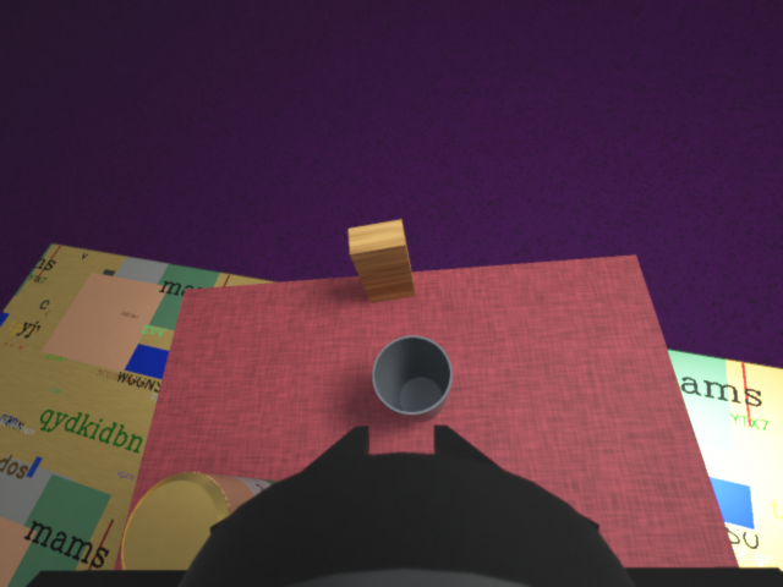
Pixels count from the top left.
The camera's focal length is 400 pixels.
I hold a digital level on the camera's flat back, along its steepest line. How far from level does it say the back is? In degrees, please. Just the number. 28
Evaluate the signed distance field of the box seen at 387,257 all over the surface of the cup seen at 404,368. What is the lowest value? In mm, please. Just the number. 67
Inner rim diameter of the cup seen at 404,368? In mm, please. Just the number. 49
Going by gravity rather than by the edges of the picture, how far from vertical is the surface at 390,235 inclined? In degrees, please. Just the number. 90
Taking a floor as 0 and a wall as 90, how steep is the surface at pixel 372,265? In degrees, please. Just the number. 90
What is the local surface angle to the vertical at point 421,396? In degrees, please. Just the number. 90
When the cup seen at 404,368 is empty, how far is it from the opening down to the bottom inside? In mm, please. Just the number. 74
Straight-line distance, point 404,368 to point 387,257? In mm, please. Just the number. 87
